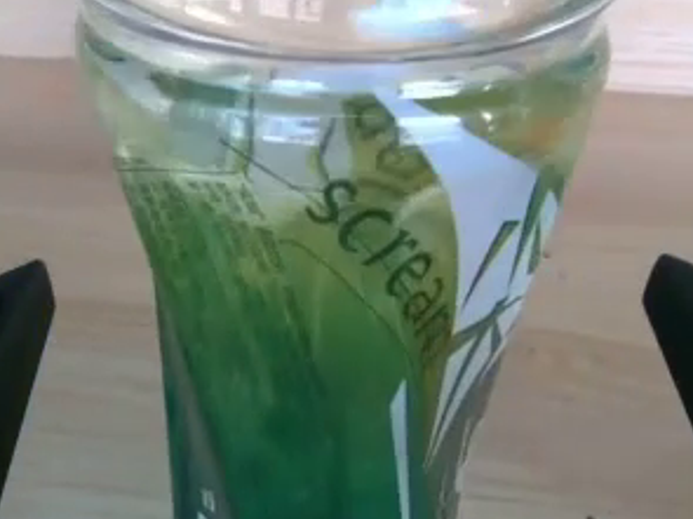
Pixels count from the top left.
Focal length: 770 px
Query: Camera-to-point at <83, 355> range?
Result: Estimated at 256 millimetres.
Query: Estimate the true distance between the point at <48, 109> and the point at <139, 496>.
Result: About 267 millimetres apart.
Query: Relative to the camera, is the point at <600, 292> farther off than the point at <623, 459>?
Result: Yes
